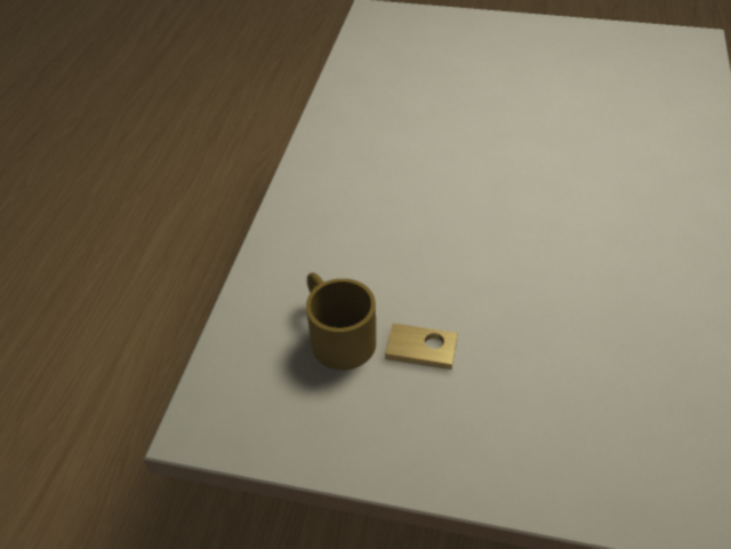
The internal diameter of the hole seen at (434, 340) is 2.1 centimetres.
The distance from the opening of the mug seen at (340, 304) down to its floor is 6.3 centimetres.
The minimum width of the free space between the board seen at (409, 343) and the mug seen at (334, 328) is 1.2 centimetres.
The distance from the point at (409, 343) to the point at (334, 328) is 9.7 centimetres.
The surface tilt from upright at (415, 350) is 90°.
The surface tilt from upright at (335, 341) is 0°.
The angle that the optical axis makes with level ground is 48°.
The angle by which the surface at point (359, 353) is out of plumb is 1°.
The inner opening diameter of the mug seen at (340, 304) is 6.2 centimetres.
